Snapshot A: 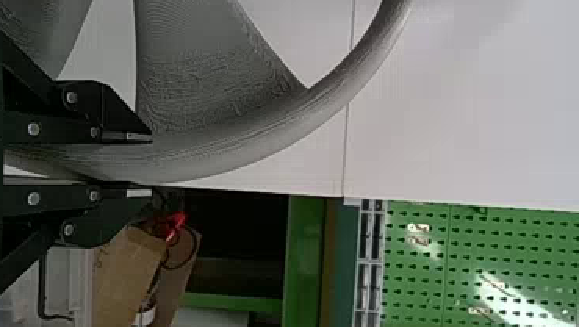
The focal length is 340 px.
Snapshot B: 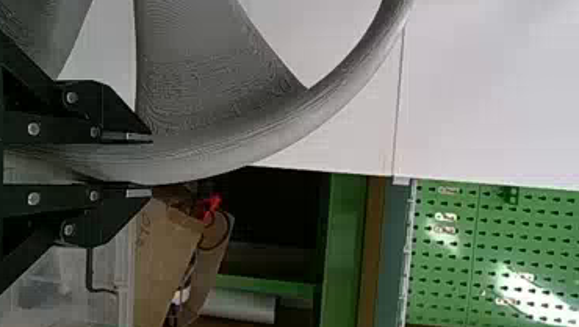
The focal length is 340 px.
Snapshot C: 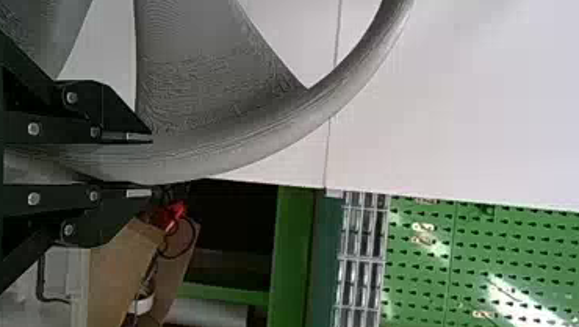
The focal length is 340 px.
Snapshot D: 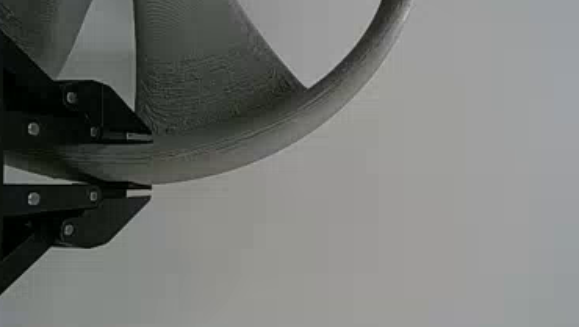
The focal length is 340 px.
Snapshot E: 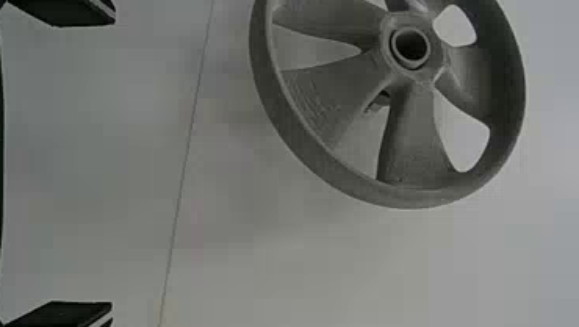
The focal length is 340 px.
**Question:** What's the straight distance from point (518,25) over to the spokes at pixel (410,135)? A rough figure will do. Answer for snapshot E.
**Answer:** approximately 33 centimetres

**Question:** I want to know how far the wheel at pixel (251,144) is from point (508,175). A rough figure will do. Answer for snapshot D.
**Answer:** approximately 32 centimetres

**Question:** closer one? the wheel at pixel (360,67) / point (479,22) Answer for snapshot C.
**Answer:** the wheel at pixel (360,67)

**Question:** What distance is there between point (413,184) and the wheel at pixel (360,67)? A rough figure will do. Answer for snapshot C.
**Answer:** approximately 28 centimetres

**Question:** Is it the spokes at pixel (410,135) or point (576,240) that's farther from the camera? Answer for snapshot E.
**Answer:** point (576,240)

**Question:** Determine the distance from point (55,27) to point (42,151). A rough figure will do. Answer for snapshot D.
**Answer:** approximately 8 centimetres

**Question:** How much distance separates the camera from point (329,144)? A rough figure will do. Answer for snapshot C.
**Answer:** approximately 40 centimetres

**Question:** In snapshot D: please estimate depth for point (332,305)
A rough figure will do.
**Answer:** approximately 32 centimetres

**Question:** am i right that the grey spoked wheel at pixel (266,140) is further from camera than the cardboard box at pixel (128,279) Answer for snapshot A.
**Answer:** no

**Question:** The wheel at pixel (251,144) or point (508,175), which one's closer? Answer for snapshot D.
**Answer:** the wheel at pixel (251,144)

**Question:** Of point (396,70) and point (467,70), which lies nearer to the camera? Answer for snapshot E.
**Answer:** point (396,70)

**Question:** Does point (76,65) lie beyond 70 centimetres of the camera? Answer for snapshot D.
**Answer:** no

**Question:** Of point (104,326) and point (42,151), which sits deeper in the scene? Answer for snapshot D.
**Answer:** point (104,326)

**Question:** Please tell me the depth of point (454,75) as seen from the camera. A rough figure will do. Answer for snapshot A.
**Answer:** approximately 40 centimetres

